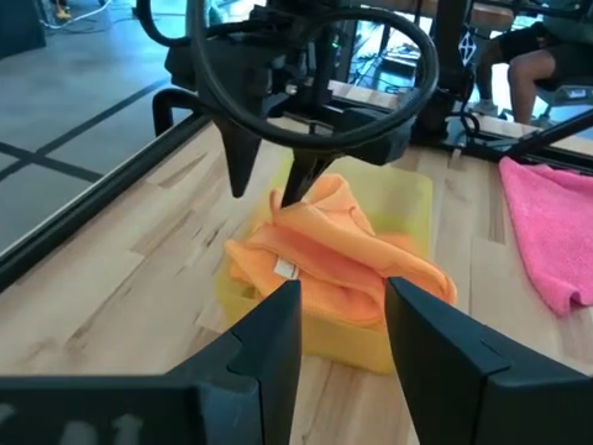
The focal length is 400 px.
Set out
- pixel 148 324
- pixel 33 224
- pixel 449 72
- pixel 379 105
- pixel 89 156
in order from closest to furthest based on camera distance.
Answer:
pixel 148 324, pixel 449 72, pixel 379 105, pixel 33 224, pixel 89 156

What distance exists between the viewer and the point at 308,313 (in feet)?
1.061

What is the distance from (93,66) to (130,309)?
123.96 inches

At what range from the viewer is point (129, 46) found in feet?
10.939

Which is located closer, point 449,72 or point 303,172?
point 303,172

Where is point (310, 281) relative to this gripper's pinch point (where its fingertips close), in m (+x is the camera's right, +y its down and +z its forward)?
(-0.001, 0.027, 0.216)

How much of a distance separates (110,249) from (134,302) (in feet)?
0.279

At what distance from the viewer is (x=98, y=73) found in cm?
287.7

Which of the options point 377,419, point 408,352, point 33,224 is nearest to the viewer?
point 408,352

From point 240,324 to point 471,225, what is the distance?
20.35 inches

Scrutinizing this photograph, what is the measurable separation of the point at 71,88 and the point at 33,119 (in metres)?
0.457

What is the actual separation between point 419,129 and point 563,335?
0.397 meters

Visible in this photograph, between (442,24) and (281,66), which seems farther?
(442,24)

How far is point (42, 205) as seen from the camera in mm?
1745

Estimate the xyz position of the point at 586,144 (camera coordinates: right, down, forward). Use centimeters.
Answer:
(55.2, -14.9, 74.4)

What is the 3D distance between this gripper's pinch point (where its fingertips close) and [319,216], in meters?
0.207

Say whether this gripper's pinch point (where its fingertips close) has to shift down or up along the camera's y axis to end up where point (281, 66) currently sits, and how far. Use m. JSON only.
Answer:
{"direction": "up", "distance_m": 0.111}

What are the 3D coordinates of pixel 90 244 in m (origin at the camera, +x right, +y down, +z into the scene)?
(-0.231, 0.024, 0.452)

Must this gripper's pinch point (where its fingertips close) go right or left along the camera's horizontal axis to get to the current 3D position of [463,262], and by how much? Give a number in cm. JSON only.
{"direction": "right", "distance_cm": 18.9}

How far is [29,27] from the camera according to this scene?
9.926 feet

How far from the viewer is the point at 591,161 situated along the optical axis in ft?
2.157

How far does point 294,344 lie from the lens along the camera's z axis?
8.5cm

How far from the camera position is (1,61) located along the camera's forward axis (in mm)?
2888

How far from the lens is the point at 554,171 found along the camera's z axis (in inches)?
23.86

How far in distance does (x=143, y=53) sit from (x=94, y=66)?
17.15 inches

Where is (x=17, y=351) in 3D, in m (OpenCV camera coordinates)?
(-0.243, 0.113, 0.350)

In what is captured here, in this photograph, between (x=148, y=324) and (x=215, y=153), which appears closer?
(x=148, y=324)
